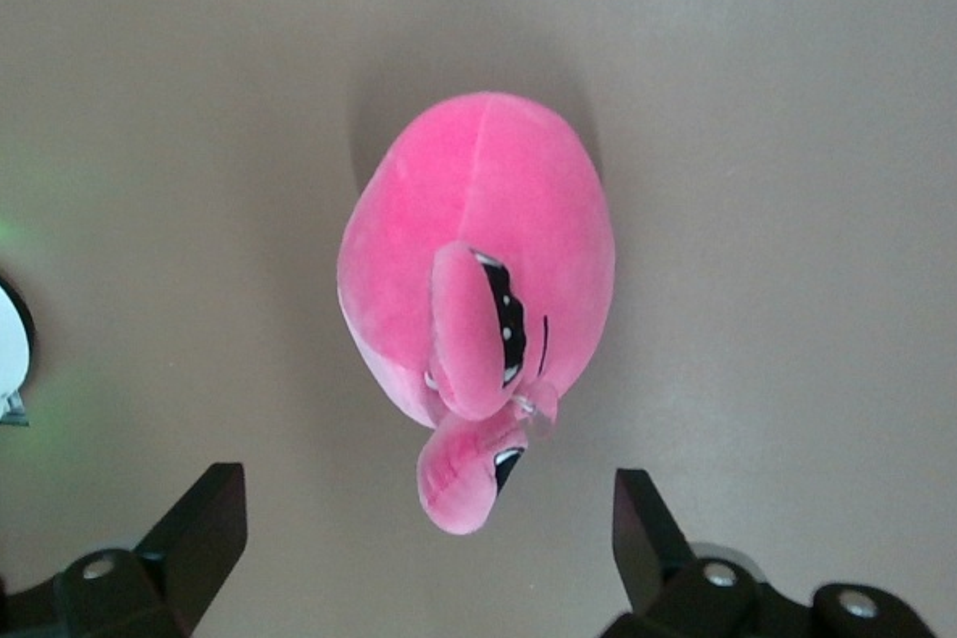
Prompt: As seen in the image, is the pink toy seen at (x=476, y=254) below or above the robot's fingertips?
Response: In the image, the pink toy seen at (x=476, y=254) is above the robot's fingertips.

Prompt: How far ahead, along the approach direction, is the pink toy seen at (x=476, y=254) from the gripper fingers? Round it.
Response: Approximately 3 inches.

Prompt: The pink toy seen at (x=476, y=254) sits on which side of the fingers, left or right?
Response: The pink toy seen at (x=476, y=254)? right.

